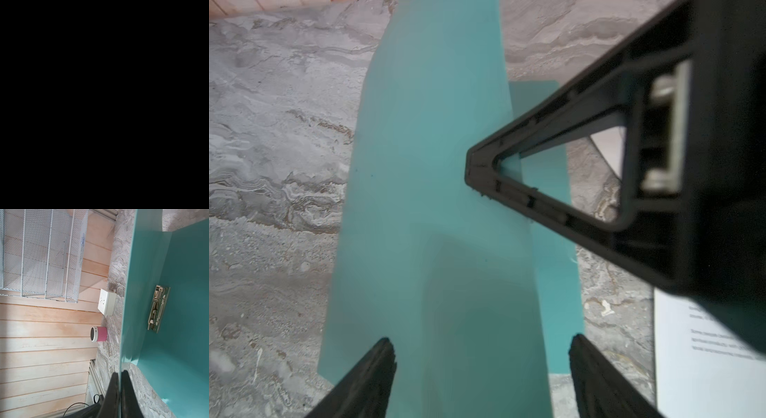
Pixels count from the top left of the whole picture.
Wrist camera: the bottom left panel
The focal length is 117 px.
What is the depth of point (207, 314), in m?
0.169
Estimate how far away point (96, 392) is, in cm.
56.7
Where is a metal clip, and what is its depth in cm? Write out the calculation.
Location: (158, 309)
Endpoints: (151, 329), (163, 286)
Apparent size = sqrt((163 - 151)^2 + (329 - 286)^2) = 45 px
Actual size: about 8.9 cm
Distance from the camera = focal length * actual size / apparent size = 117 * 8.9 / 45 = 23.1 cm
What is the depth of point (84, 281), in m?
0.588
